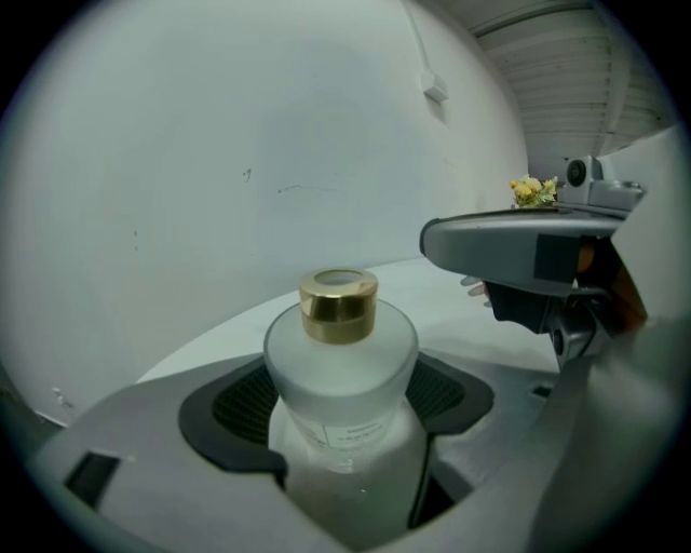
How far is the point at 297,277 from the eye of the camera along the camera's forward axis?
31.8 cm

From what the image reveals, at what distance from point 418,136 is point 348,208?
302 mm

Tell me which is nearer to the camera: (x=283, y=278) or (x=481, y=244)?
(x=481, y=244)

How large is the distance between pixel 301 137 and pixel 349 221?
188mm

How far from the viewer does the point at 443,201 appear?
436 mm

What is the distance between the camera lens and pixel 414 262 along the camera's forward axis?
1.345ft

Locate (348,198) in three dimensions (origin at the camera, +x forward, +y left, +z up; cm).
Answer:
(31.4, -0.6, 15.6)

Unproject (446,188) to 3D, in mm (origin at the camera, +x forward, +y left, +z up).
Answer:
(429, -317, 271)

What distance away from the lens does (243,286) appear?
277 millimetres

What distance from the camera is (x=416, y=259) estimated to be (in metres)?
0.428

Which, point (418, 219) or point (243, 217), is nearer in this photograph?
point (243, 217)

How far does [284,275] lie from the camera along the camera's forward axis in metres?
0.306

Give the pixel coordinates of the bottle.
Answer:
[342, 367]

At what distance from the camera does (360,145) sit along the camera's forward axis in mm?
289

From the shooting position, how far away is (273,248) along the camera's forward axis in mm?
283

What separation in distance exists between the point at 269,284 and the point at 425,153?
0.514 m

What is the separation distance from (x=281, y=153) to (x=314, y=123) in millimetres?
92

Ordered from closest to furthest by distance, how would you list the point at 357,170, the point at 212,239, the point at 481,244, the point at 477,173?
1. the point at 481,244
2. the point at 212,239
3. the point at 357,170
4. the point at 477,173
